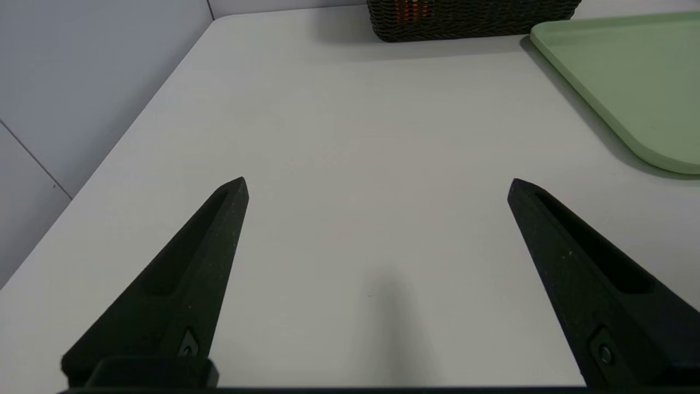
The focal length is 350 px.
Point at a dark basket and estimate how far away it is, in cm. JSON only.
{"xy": [407, 19], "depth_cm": 40.9}
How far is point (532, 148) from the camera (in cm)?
27.1
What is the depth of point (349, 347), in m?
0.174
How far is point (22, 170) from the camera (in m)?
0.246
